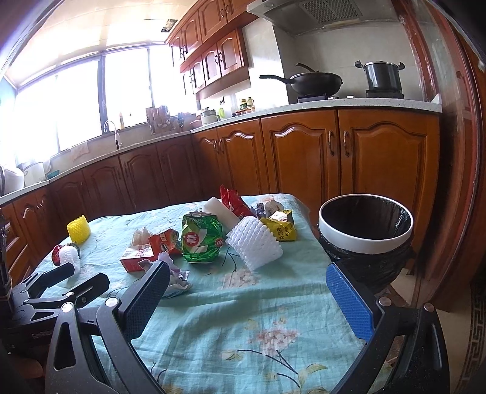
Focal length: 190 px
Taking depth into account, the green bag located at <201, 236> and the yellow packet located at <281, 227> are 0.134 m apart.
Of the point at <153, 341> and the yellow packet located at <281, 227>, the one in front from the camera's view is the point at <153, 341>.
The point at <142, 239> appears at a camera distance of 0.340 m.
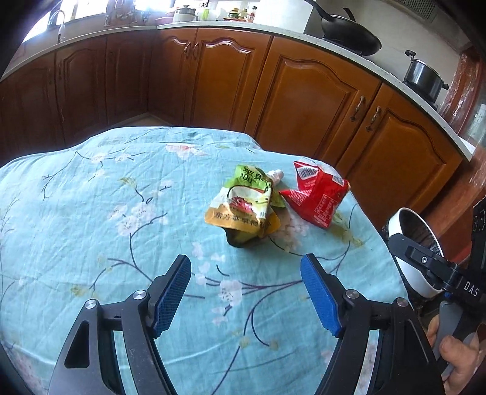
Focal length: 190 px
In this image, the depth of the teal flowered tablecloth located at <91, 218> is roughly 0.160 m.
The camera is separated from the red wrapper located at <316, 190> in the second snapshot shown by 0.203 m.
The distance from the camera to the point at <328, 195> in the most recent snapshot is 0.200 m.
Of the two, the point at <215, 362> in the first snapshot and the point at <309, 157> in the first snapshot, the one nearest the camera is the point at <215, 362> in the first snapshot.
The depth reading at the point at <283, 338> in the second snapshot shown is 0.135 m.
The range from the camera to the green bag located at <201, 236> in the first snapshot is 0.306 m.
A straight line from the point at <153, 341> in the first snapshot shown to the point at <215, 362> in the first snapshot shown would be 0.079 m long.
